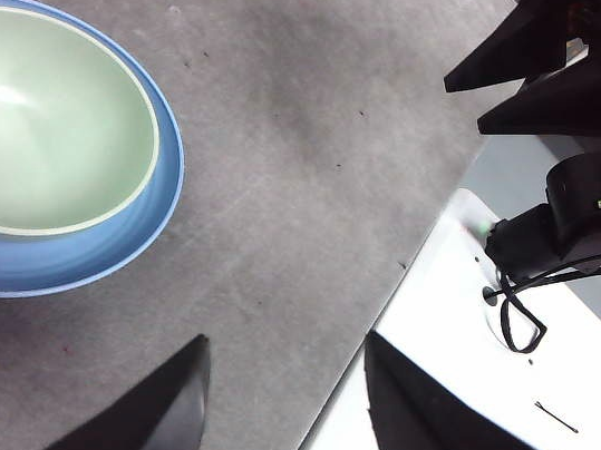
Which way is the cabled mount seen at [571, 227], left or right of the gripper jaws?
My answer: right.

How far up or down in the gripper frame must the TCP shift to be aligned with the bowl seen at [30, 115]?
The gripper should go 1.1in up.

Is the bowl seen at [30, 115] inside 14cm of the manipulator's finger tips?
No

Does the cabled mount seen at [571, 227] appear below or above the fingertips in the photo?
In the photo, the cabled mount seen at [571, 227] is above the fingertips.

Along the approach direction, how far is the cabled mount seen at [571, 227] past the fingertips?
Around 11.2in to go.

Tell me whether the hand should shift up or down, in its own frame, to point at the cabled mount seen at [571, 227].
Go down.

